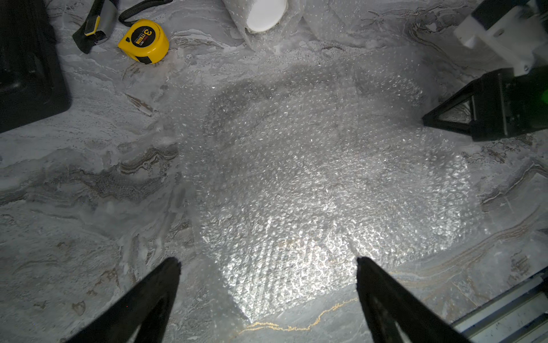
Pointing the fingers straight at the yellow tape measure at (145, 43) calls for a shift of seven inches left and four inches up.
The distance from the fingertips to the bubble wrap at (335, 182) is eight inches.
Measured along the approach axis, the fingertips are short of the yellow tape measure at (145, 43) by ten inches.
